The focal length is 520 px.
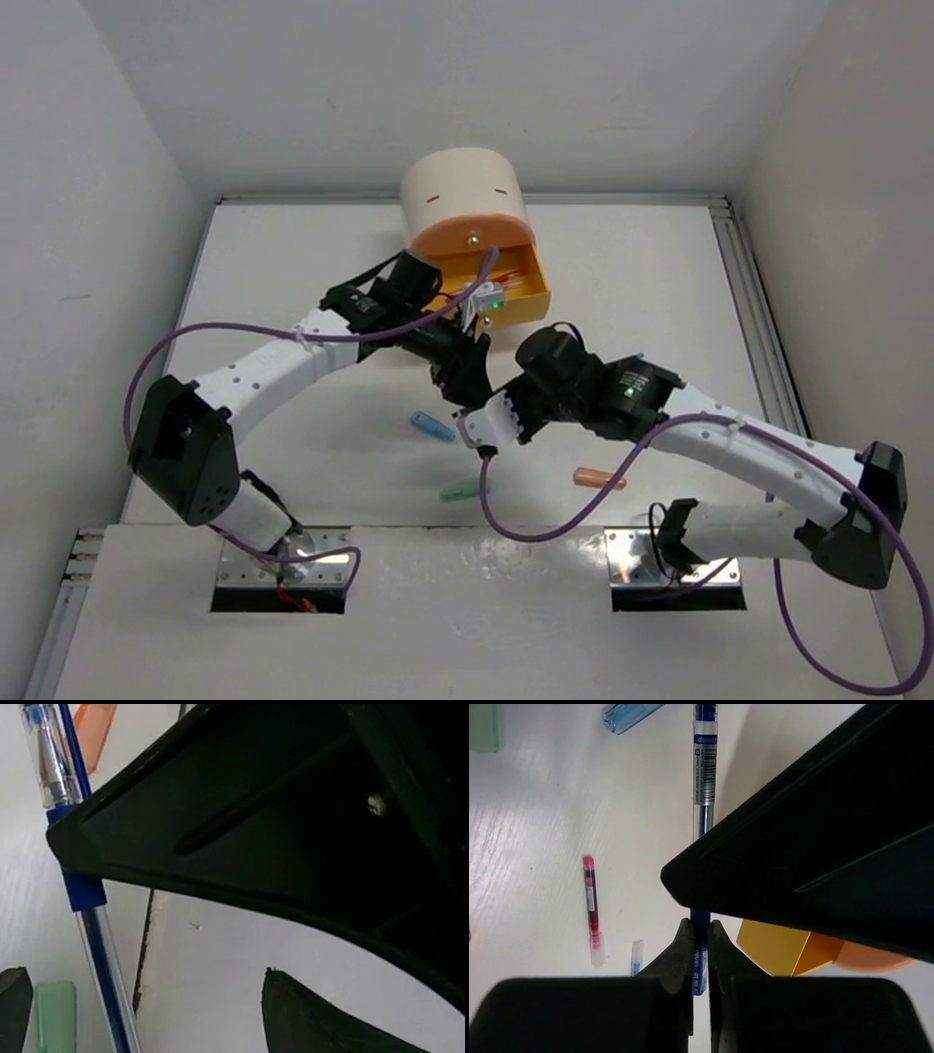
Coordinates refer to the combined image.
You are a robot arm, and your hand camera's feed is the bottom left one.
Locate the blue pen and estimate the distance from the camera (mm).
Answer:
(91, 930), 141 mm

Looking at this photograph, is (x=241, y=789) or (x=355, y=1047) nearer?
(x=355, y=1047)

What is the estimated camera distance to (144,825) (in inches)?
5.05

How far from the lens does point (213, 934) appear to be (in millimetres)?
428

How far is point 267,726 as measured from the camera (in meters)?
0.117

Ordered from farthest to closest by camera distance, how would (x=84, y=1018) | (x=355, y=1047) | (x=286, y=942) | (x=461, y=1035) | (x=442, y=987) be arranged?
(x=461, y=1035), (x=286, y=942), (x=84, y=1018), (x=442, y=987), (x=355, y=1047)

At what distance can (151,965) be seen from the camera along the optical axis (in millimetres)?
382

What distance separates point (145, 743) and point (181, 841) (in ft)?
0.982

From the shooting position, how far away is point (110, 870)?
0.132 meters

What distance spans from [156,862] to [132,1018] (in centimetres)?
5.0

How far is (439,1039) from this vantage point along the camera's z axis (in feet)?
2.238

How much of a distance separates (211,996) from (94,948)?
288 millimetres

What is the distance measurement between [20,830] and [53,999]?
0.364 ft

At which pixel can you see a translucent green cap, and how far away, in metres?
(55,1047), 0.316 metres

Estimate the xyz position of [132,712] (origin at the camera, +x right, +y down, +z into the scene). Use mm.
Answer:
(-77, -127, 400)

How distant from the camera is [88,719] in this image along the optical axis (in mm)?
359

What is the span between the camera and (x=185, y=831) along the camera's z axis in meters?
0.126

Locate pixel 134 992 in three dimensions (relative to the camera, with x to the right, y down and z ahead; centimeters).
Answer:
(-7.2, 8.4, 37.2)

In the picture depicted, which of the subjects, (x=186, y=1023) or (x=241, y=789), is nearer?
(x=241, y=789)
